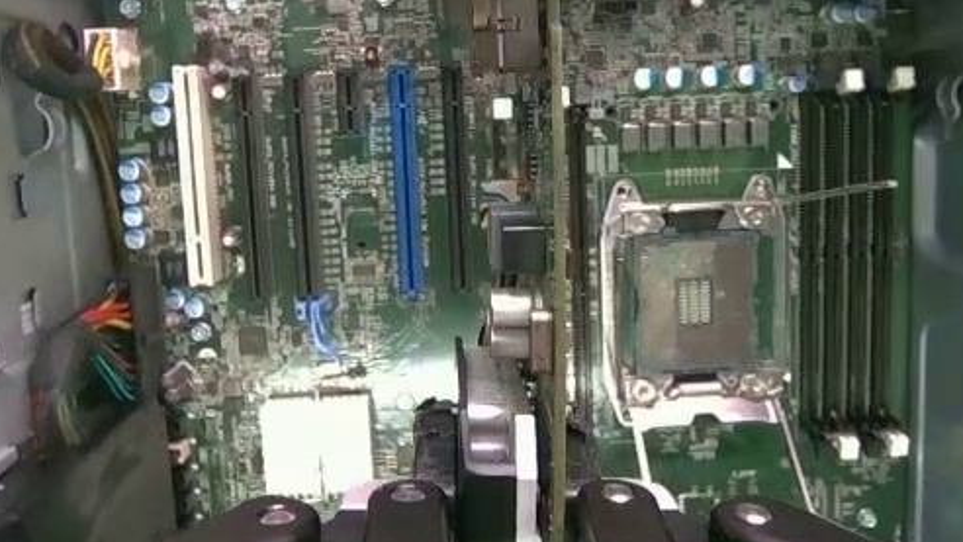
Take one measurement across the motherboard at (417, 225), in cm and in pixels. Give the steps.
Real size ≈ 31.6 cm
Edge pixels: (126, 223), (907, 229)
Size in pixels = √((907 - 126)² + (229 - 223)²) = 781 px
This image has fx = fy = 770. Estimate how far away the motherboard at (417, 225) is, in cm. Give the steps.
Depth = focal length × real size / size in pixels = 770 × 31.6 / 781 = 31.2 cm
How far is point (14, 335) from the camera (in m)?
0.245
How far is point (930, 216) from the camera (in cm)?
30.4
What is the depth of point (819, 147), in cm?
30.9
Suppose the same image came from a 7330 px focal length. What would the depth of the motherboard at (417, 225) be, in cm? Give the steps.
Depth = focal length × real size / size in pixels = 7330 × 31.6 / 781 = 296.6 cm
